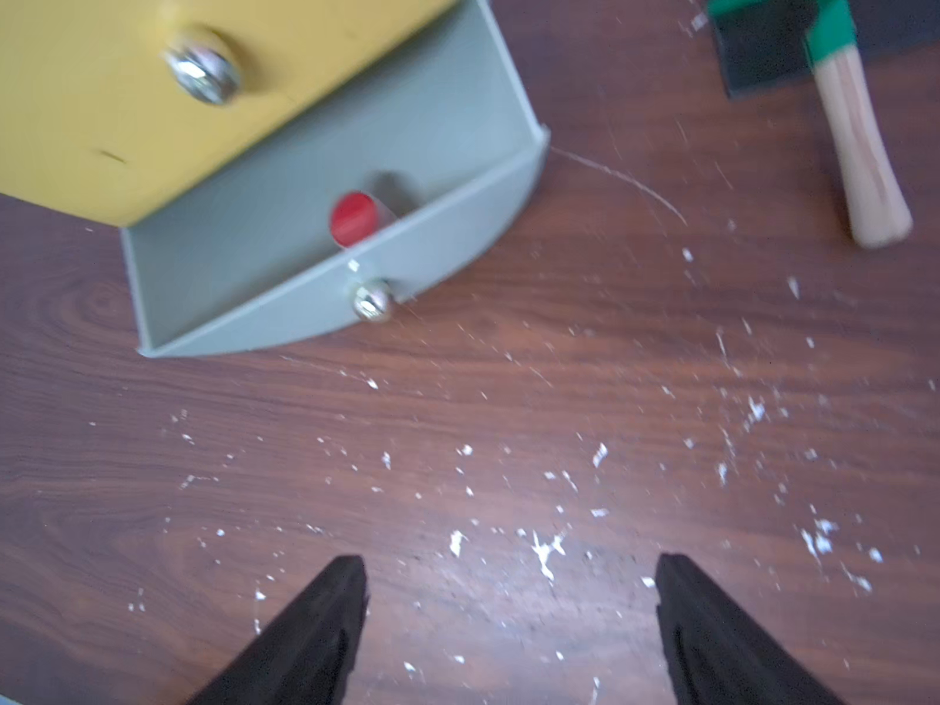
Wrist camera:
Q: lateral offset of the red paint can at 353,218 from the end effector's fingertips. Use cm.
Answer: Estimate: 8.0 centimetres to the left.
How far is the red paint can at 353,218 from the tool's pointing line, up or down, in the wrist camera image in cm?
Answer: 5.2 centimetres up relative to the gripper axis.
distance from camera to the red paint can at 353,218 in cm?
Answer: I'd say 22.5 centimetres.
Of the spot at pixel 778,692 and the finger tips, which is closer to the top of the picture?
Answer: The finger tips are nearer the top of the picture than the spot at pixel 778,692.
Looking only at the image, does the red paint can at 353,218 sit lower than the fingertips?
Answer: No.
